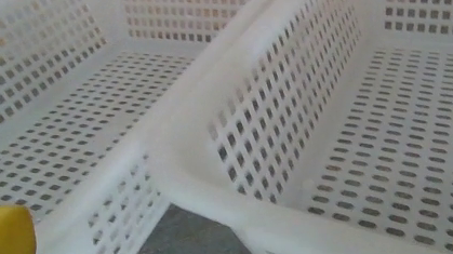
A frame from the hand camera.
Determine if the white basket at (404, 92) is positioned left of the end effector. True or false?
False.
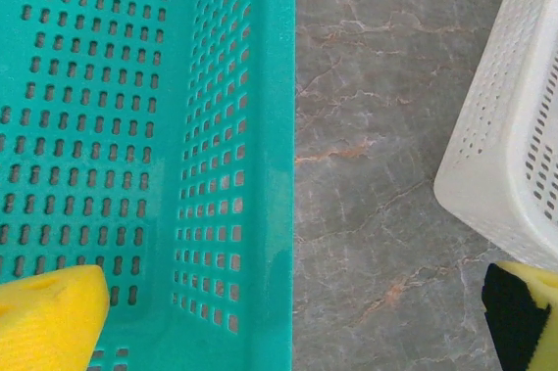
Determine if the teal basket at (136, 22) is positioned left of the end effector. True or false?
True.
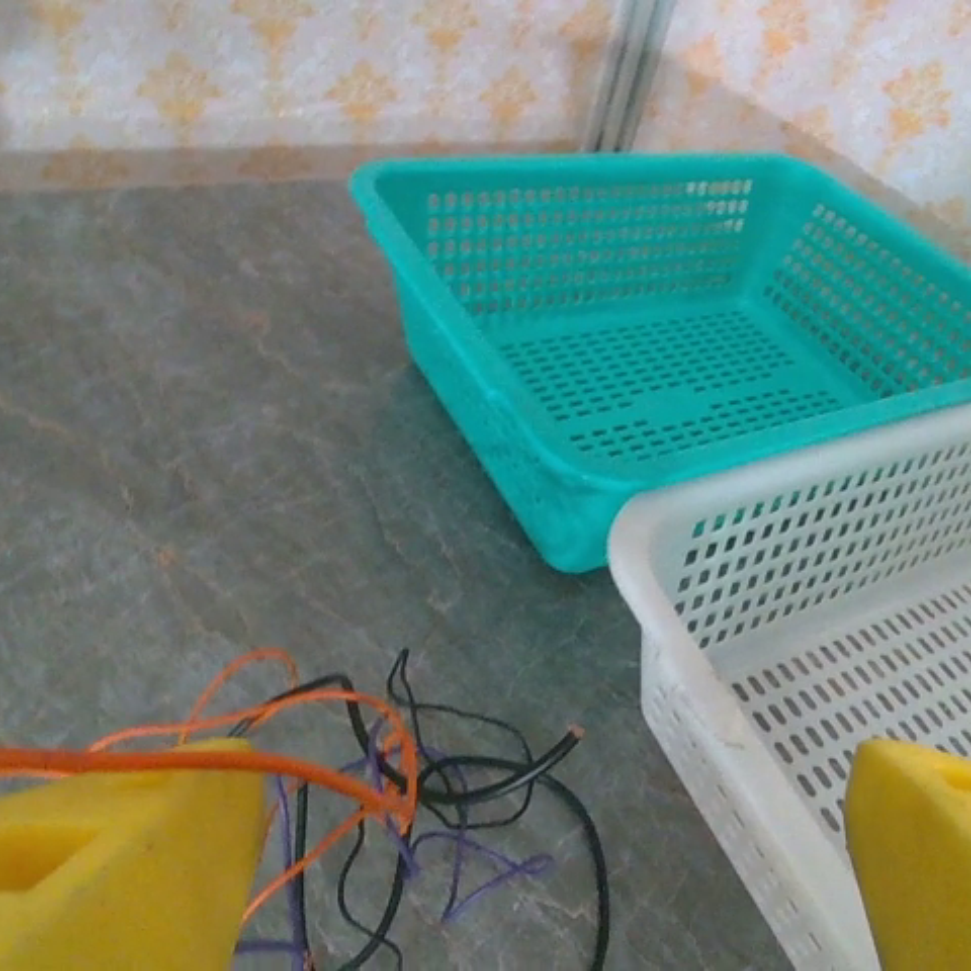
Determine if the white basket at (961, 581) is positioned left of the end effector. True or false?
False.
